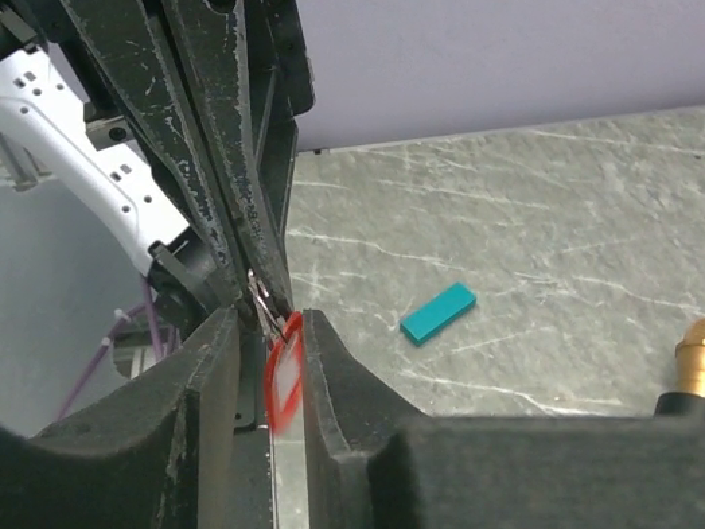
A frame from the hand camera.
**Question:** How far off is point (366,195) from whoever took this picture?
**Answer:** 67.3 centimetres

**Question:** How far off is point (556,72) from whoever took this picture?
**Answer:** 73.0 centimetres

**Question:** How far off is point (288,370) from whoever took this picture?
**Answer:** 15.1 centimetres

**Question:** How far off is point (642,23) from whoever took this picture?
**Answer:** 69.9 centimetres

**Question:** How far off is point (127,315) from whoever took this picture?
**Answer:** 56.3 centimetres

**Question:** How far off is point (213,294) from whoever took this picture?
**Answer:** 43.3 centimetres

